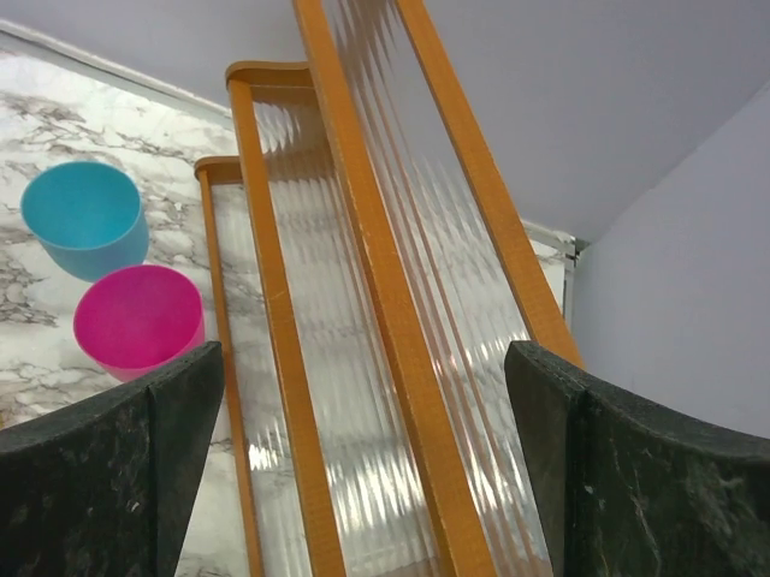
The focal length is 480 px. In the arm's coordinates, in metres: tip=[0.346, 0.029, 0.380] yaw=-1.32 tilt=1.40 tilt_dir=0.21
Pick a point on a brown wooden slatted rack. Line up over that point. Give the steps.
Brown wooden slatted rack: pixel (397, 314)
Where the gripper would land: (299, 463)
Gap right in the image ≈ 0.032 m
Gap up in the image ≈ 0.051 m
Image right, in the arm's axes = (cos(yaw), sin(yaw)) = (cos(-1.32), sin(-1.32)) = (0.248, -0.969)
Image up, in the arm's axes = (-sin(yaw), cos(yaw)) = (0.969, 0.248)
Move = gap right · image right + gap up · image up = 0.032 · (0.248, -0.969) + 0.051 · (0.969, 0.248) = (0.057, -0.018) m
Target = tip + move = (0.346, 0.029) + (0.057, -0.018) = (0.403, 0.011) m
Distance to move = √(0.057² + (-0.018)²) = 0.060 m
Lined up already (within 0.02 m)? 0.060 ≥ 0.02, so no
